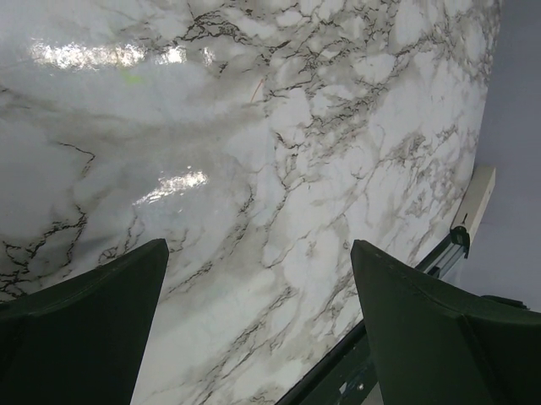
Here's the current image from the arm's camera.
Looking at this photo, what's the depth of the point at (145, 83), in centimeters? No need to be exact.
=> Somewhere near 15 centimeters.
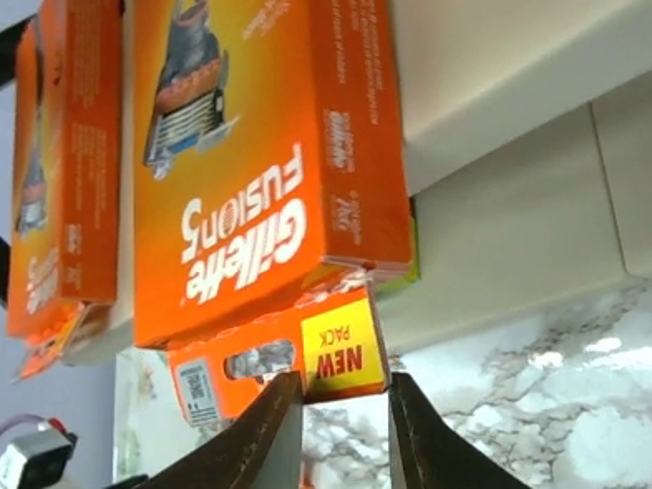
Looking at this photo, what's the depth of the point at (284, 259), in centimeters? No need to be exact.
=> Somewhere near 13 centimeters.
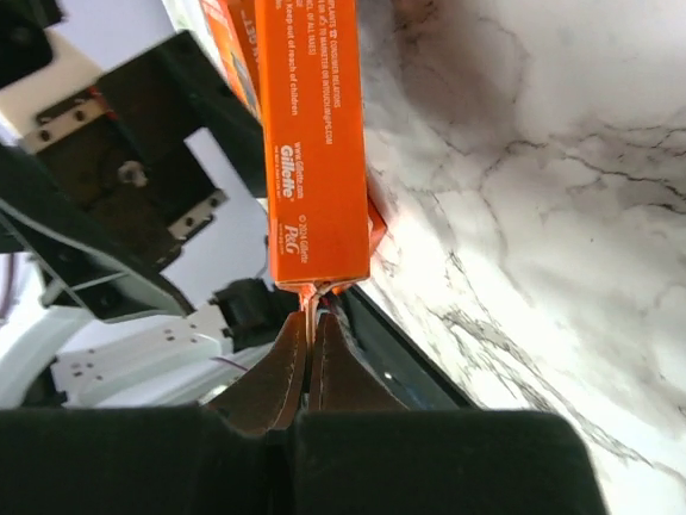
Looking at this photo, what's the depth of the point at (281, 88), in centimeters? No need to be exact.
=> Somewhere near 11 centimeters.
